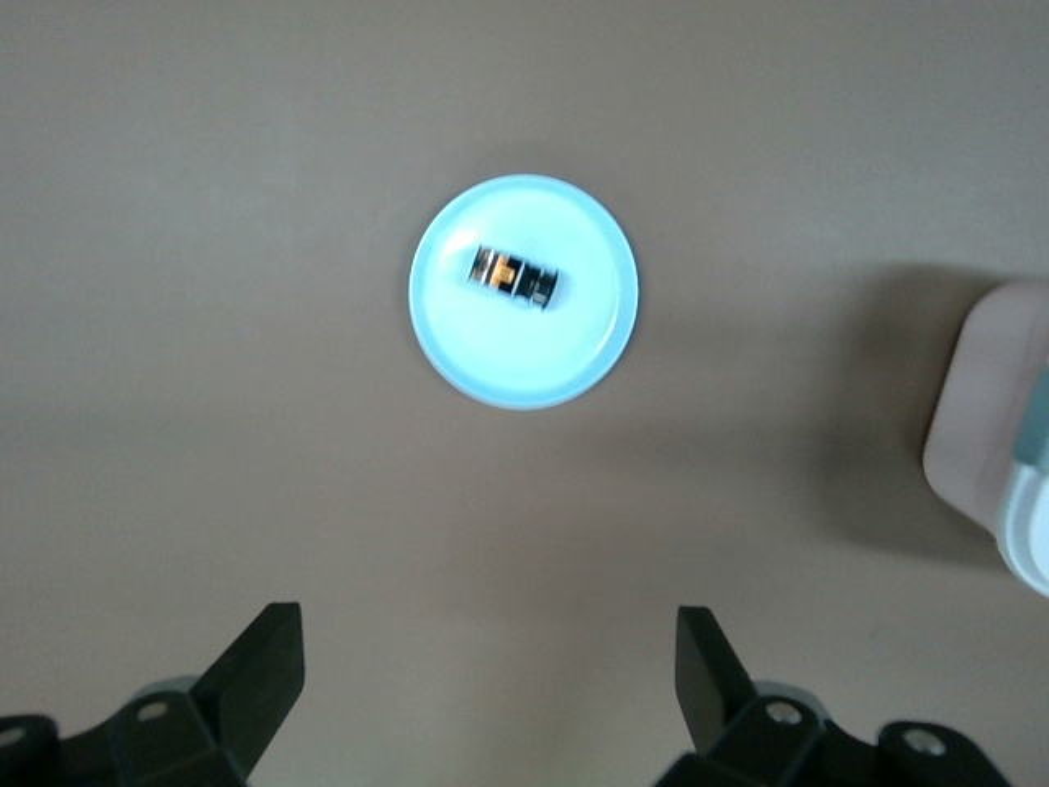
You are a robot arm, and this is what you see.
Measure the width of the light blue plate from the image. Roughly is fine.

18 centimeters.

Camera distance of the light blue plate? Roughly is fine.

53 centimeters.

